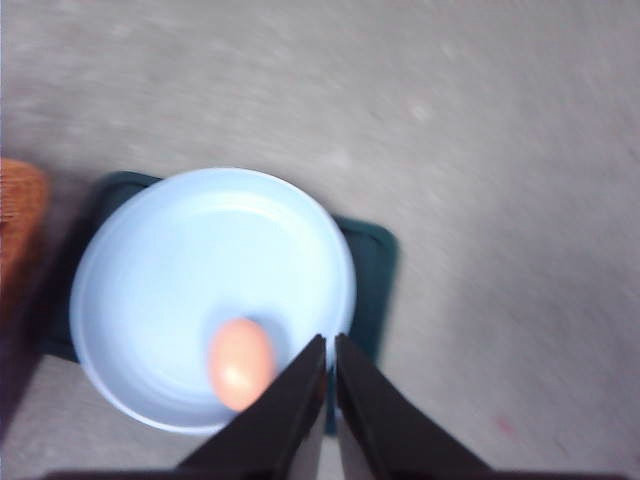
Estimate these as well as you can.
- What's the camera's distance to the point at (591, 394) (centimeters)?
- 31.7 cm
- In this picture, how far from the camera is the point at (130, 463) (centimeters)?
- 31.0 cm
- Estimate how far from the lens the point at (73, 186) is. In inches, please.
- 16.1 in
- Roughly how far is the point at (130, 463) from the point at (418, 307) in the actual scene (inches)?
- 9.1 in
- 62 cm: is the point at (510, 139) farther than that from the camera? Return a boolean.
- false
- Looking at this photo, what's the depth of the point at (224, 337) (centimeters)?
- 30.6 cm
